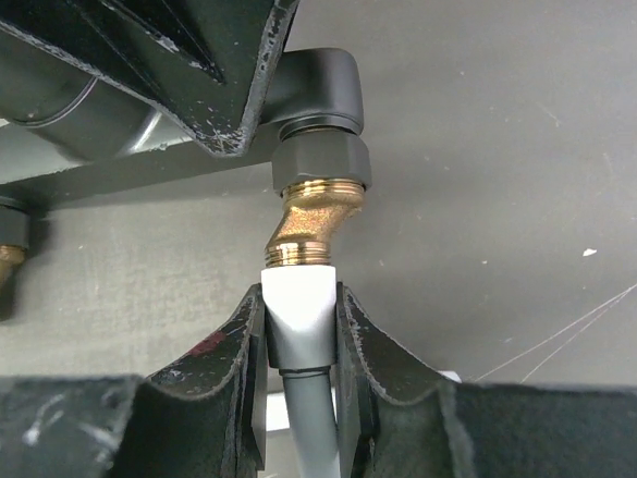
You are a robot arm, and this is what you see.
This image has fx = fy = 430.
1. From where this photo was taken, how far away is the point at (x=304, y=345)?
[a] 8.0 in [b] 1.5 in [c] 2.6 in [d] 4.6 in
[d] 4.6 in
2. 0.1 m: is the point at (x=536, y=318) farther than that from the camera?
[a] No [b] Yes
[b] Yes
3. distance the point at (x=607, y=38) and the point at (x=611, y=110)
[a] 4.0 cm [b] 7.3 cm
[a] 4.0 cm
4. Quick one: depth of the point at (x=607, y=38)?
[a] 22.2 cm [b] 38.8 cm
[a] 22.2 cm
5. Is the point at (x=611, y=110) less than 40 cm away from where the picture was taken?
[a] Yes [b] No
[a] Yes
